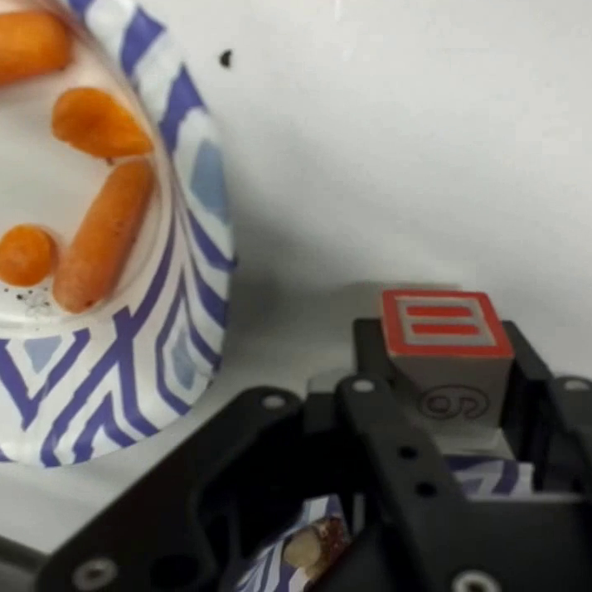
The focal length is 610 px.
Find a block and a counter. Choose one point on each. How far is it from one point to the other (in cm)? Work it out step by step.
Block: pixel (450, 359), depth ≈ 13.9 cm
Counter: pixel (531, 161), depth ≈ 15.4 cm
Offset across the image ≈ 5.4 cm
Depth offset = 15.4 − 13.9 = 1.5 cm
Straight-line distance = √(offset across the image² + depth offset²) = √(5.4² + 1.5²) = 5.6 cm
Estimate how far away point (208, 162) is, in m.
0.117
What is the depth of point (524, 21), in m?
0.137
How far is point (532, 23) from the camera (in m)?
0.137
